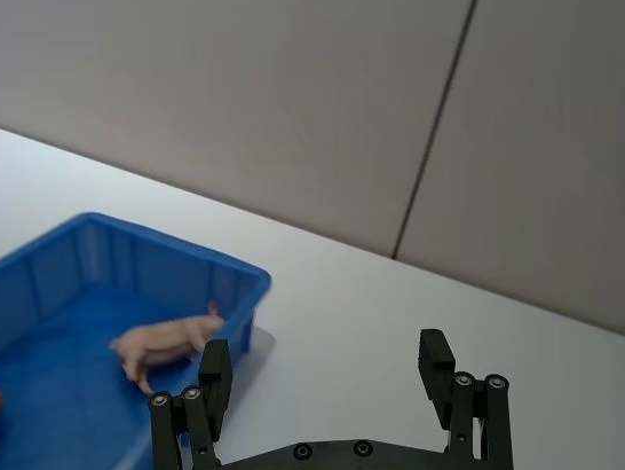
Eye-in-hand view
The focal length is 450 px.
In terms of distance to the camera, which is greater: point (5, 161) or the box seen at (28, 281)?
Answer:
point (5, 161)
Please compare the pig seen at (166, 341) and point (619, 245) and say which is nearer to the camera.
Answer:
the pig seen at (166, 341)
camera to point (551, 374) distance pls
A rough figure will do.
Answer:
417 mm
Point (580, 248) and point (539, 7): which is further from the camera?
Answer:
point (580, 248)
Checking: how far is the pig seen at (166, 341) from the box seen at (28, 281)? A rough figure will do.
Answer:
113 mm
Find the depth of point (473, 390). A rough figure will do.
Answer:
147 mm
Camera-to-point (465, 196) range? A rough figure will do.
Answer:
486 mm
